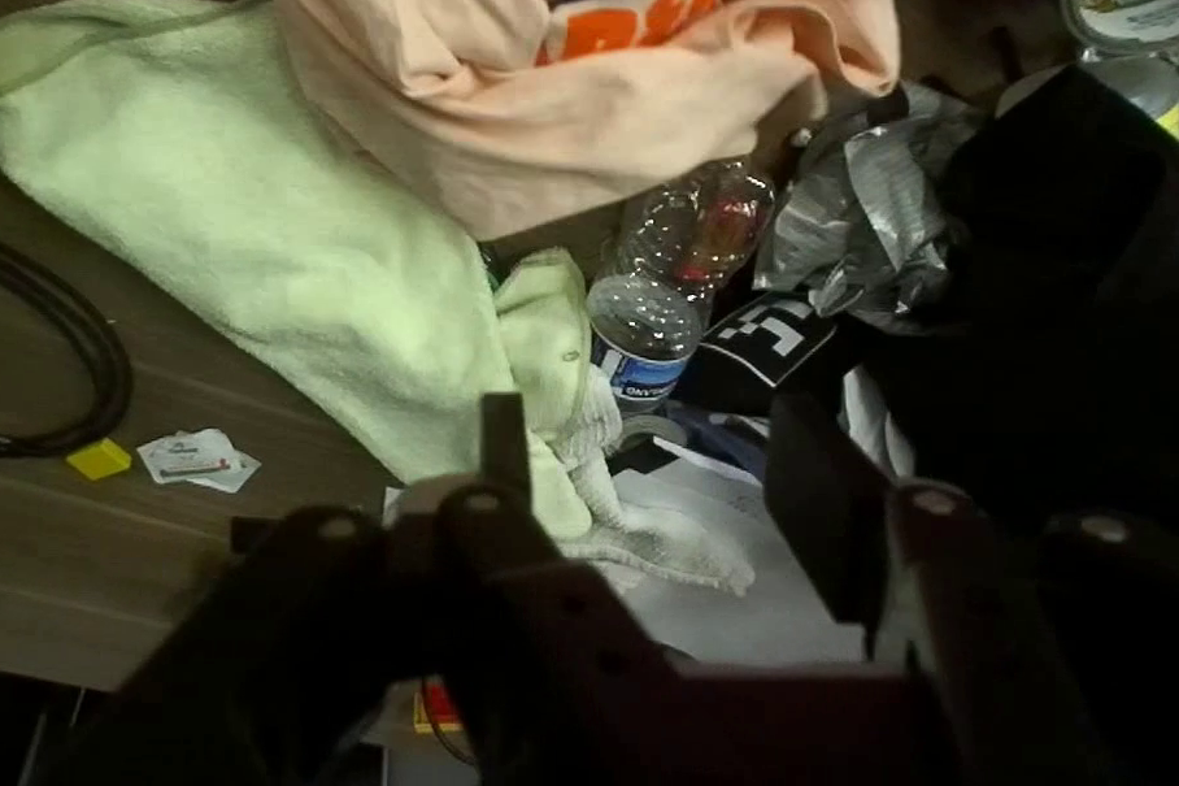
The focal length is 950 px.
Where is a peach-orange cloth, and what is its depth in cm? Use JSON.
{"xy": [557, 14], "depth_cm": 32.9}
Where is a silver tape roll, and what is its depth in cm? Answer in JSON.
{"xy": [1164, 4], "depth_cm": 40.1}
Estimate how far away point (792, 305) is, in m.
0.532
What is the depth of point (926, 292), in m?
0.488
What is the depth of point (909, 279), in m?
0.483
